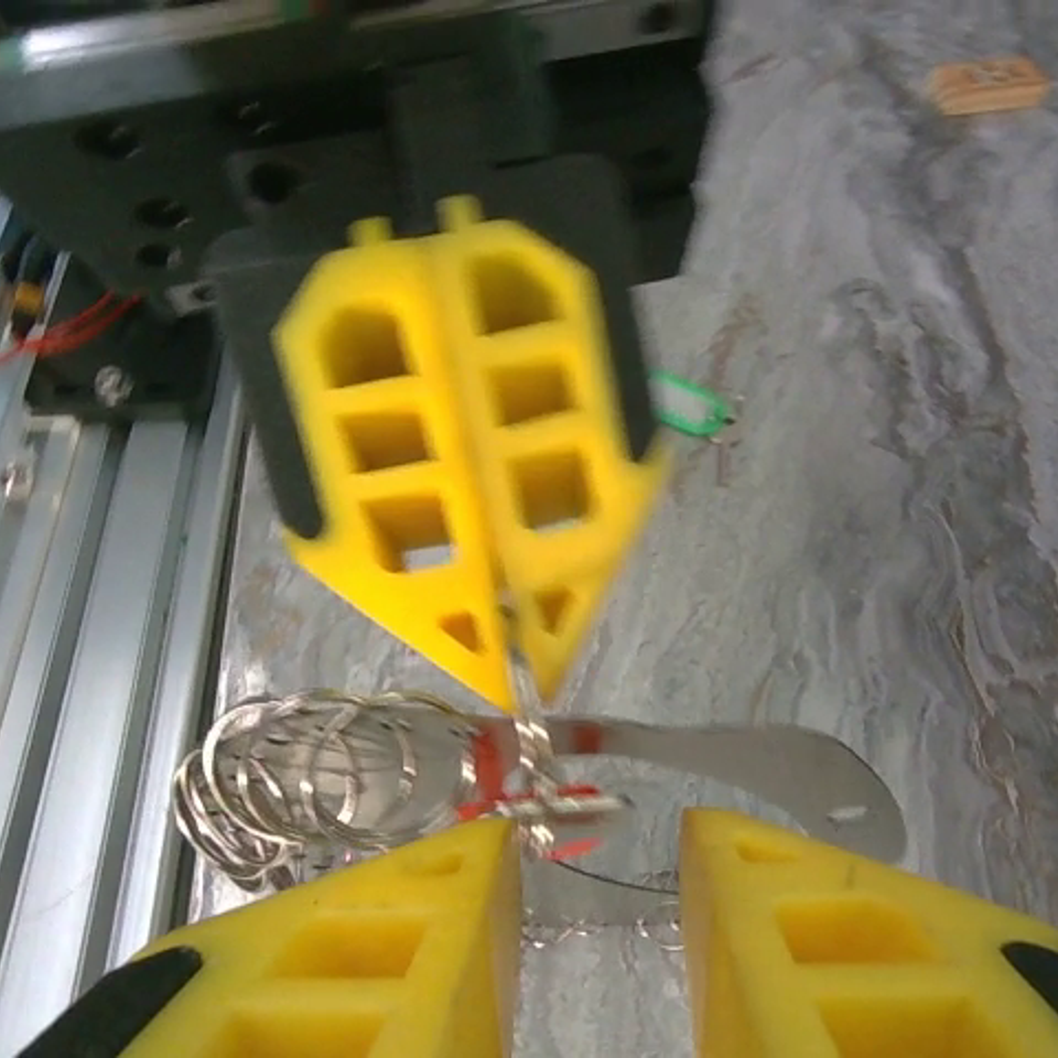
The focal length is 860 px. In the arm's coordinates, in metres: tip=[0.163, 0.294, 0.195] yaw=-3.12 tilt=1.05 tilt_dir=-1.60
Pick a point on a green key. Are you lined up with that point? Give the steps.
Green key: at (684, 406)
Going straight down, the gripper lands at: (553, 1017)
Error right in the image ≈ 0.051 m
Error up in the image ≈ 0.220 m
Image right, in the arm's axes = (cos(yaw), sin(yaw)) = (cos(-3.12), sin(-3.12)) = (-1.000, -0.022)
Image up, in the arm's axes = (-sin(yaw), cos(yaw)) = (0.022, -1.000)
Move = error right × image right + error up × image up = 0.051 × (-1.000, -0.022) + 0.220 × (0.022, -1.000) = (-0.046, -0.221) m
Target = tip + move = (0.163, 0.294) + (-0.046, -0.221) = (0.117, 0.073) m
Distance to move = √((-0.046)² + (-0.221)²) = 0.226 m
Lined up (within 0.02 m)? 0.226 ≥ 0.02, so no
